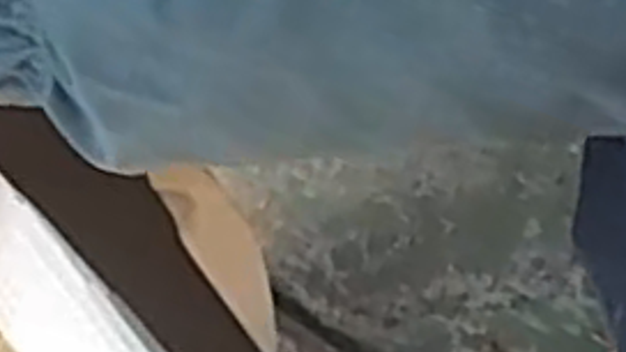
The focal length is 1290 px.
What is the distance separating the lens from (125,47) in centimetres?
24.9

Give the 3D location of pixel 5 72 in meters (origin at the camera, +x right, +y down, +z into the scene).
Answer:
(-0.068, -0.023, 0.280)

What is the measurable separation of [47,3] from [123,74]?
0.021 m

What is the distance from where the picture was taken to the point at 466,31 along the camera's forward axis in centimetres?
23.7

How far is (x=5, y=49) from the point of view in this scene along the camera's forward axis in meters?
0.278

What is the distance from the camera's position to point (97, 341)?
1.145 ft

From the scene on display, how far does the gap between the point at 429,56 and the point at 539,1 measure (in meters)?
0.022

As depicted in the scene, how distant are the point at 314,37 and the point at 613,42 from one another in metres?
0.054

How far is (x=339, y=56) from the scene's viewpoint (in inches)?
9.55

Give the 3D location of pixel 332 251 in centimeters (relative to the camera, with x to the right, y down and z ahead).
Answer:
(1.3, 5.1, 87.8)

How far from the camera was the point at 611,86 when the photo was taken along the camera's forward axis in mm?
248

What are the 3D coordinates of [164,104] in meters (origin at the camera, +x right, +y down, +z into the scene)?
(-0.029, -0.014, 0.254)

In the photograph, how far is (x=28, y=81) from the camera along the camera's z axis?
279mm

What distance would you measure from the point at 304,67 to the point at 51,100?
6.4cm

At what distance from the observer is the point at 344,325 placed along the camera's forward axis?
85.6cm

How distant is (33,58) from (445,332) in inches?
23.96

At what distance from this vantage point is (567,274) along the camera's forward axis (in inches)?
34.48
